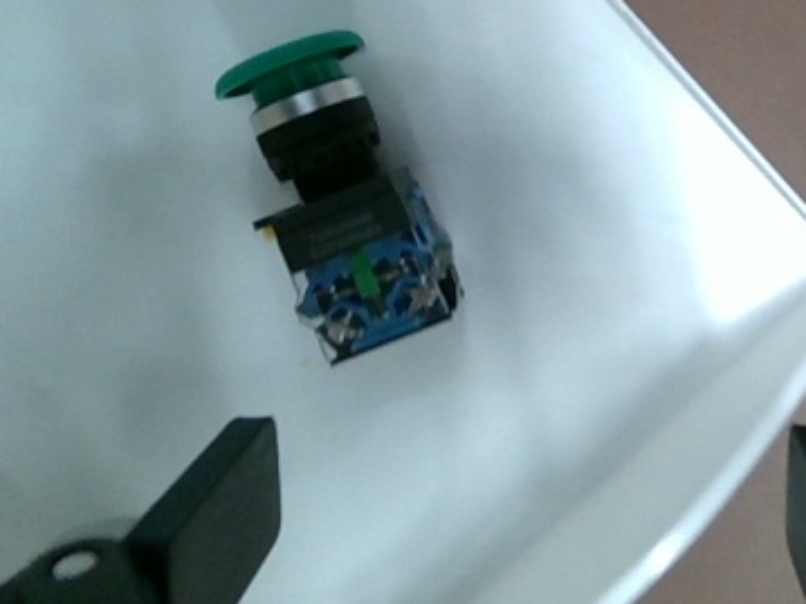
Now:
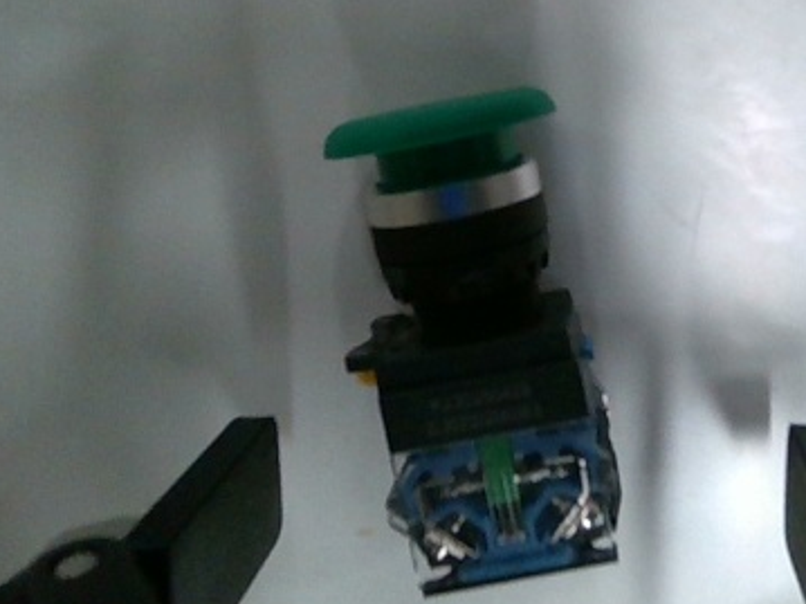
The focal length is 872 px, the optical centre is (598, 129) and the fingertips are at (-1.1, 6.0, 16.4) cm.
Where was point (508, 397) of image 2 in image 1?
[358, 224]
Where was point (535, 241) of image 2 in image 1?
[364, 123]
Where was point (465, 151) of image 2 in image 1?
[306, 76]
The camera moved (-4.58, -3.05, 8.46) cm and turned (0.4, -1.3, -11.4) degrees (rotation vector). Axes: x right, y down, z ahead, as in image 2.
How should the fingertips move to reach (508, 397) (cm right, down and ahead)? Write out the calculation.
Same point in image 1: (358, 224)
Lens distortion: small
With the camera's turn undone = (358, 224) rotated by (-0.4, 1.3, 11.4) degrees = (364, 182)
Parallax in y = 182 − 397 = -215 px
Pixels from centre = 182 − 129 = 53 px
Depth = (focal length × move down − pixels from centre × move ahead) ÷ parallax = (872 × (-3.05) − 53 × 8.46) ÷ (-215) = (-2659.6 − 448.38) ÷ (-215) = -3107.98 ÷ (-215) = 14.5 cm
Right of the camera = (x − centre x) × depth ÷ focal length = (508 − 598) × 14.5 ÷ 872 = -1.5 cm
Down from the camera = (y − centre y) × depth ÷ focal length = (397 − 129) × 14.5 ÷ 872 = 4.5 cm
From the fingertips = (right, down, depth) − fingertips = (-1.5, 4.5, 14.5) − (-1.1, 6.0, 16.4) = (-0.4, -1.5, -1.9) cm
Between the fingers? maybe
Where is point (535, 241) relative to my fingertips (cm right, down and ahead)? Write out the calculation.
Same point in image 1: (364, 123)
Lens distortion: small
With the camera's turn undone = (364, 123) rotated by (-0.4, 1.3, 11.4) degrees = (390, 85)
Parallax in y = 85 − 241 = -156 px
Pixels from centre = 85 − 129 = -44 px
Depth = (focal length × move down − pixels from centre × move ahead) ÷ parallax = (872 × (-3.05) − (-44) × 8.46) ÷ (-156) = (-2659.6 − (-372.24)) ÷ (-156) = -2287.36 ÷ (-156) = 14.7 cm
Right of the camera = (x − centre x) × depth ÷ focal length = (535 − 598) × 14.7 ÷ 872 = -1.1 cm
Down from the camera = (y − centre y) × depth ÷ focal length = (241 − 129) × 14.7 ÷ 872 = 1.9 cm
From the fingertips = (right, down, depth) − fingertips = (-1.1, 1.9, 14.7) − (-1.1, 6.0, 16.4) = (0.0, -4.1, -1.7) cm
Between the fingers? no
